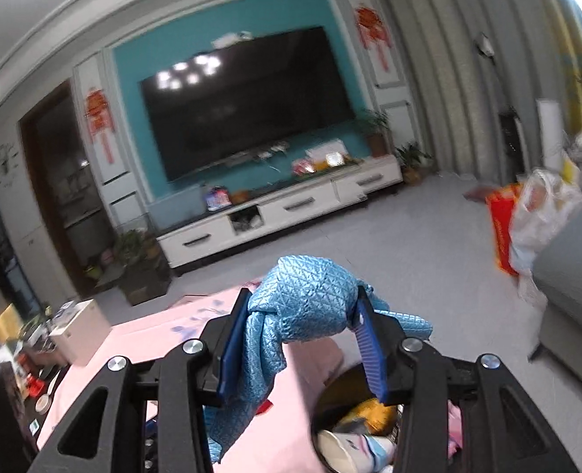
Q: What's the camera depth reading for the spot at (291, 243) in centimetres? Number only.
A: 196
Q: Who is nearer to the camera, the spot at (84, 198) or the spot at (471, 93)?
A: spot at (471, 93)
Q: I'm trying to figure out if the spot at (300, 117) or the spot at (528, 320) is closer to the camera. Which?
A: spot at (528, 320)
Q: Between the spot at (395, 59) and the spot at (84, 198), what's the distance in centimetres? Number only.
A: 379
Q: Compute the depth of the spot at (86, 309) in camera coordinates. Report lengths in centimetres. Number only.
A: 61
